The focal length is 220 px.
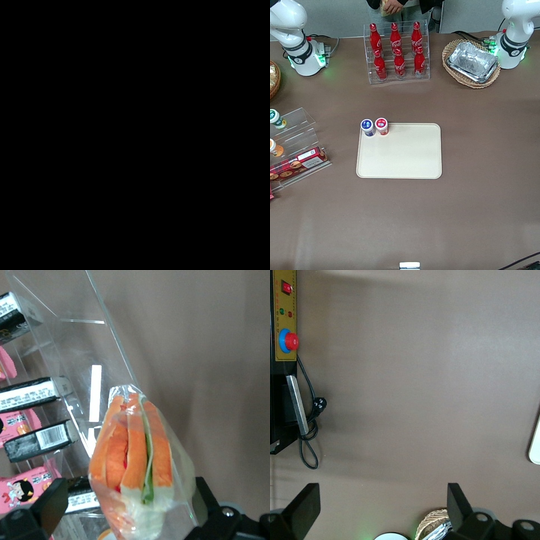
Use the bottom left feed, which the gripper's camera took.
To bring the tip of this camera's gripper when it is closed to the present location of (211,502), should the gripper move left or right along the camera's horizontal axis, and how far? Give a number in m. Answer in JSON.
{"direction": "right", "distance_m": 0.040}

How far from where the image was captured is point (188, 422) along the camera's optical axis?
365 millimetres

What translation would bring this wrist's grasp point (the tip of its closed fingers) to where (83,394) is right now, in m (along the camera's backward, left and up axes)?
(-0.118, 0.061, 0.067)

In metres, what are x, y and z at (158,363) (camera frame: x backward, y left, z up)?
(-0.362, -0.039, 0.070)

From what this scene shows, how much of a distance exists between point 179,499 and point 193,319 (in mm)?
312

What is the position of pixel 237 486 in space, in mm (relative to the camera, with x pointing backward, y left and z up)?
(-366, -178, -142)

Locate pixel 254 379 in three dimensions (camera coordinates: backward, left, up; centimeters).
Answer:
(-35.2, -19.9, 4.3)

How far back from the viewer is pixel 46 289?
366 mm

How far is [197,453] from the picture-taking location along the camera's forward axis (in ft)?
1.205

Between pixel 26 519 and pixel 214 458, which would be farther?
pixel 214 458

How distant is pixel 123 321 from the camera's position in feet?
1.186

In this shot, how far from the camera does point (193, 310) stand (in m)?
0.352

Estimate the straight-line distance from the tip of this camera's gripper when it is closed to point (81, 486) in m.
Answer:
0.115

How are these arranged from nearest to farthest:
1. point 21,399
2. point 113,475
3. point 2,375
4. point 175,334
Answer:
point 113,475 < point 21,399 < point 2,375 < point 175,334

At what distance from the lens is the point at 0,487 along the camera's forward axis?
326 millimetres

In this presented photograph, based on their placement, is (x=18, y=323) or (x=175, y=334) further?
(x=175, y=334)

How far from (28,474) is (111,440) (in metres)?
0.240

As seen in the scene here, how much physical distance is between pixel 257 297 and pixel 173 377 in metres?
0.189

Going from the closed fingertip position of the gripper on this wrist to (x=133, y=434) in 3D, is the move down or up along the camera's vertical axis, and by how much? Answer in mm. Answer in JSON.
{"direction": "up", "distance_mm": 34}

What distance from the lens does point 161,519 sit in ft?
0.439

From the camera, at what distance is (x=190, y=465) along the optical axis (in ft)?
0.431

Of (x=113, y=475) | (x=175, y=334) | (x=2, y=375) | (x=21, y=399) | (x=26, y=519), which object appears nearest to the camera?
(x=26, y=519)

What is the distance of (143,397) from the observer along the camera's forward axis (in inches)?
7.84

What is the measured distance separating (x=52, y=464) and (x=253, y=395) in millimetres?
341

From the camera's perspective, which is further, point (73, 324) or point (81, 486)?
point (73, 324)

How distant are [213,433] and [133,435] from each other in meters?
0.261

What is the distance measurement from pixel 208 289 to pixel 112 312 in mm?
162
